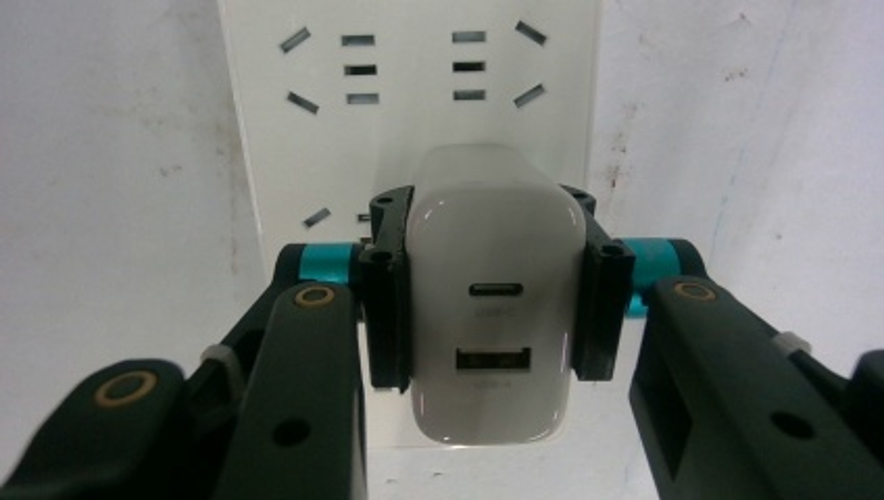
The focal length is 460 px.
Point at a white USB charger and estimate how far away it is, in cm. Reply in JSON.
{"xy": [497, 303], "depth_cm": 8.8}
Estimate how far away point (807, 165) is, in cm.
14.3
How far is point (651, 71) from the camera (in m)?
0.133
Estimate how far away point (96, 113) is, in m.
0.135
